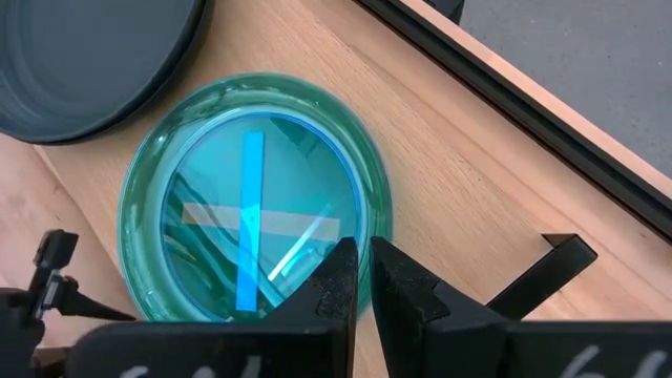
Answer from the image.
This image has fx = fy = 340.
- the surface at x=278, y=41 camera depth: 20.6 cm.
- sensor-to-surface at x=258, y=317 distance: 18.5 cm.
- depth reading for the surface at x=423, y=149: 18.0 cm.
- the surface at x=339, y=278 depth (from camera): 7.5 cm.
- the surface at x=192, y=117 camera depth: 19.8 cm.
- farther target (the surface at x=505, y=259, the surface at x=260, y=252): The surface at x=260, y=252.
